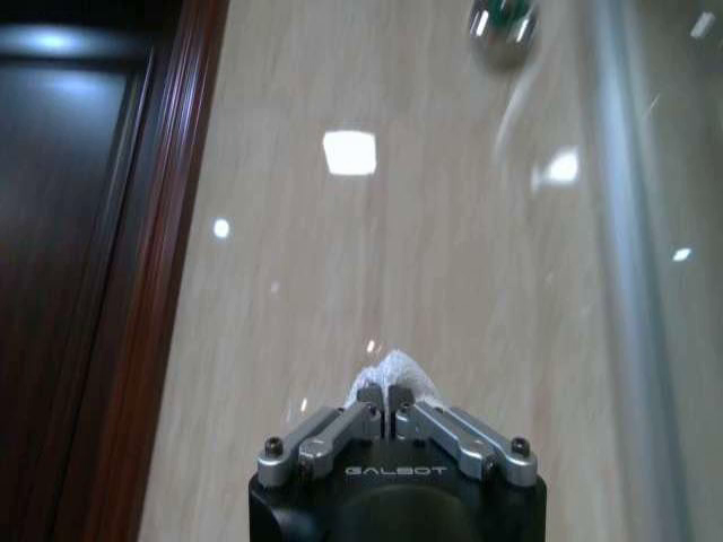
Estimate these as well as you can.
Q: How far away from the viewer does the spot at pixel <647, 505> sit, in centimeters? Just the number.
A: 34.1
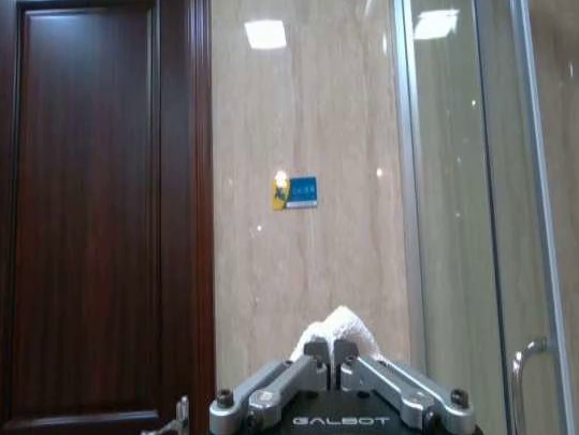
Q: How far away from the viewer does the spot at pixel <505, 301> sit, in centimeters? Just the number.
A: 50.5
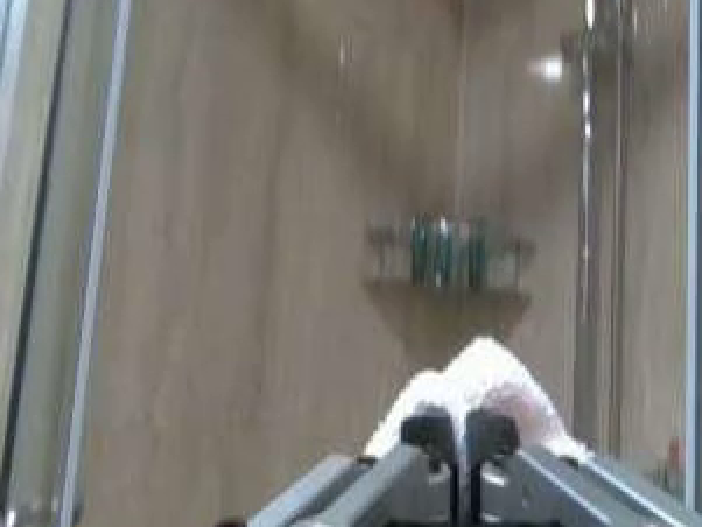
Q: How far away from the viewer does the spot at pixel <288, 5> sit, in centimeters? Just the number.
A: 135.7
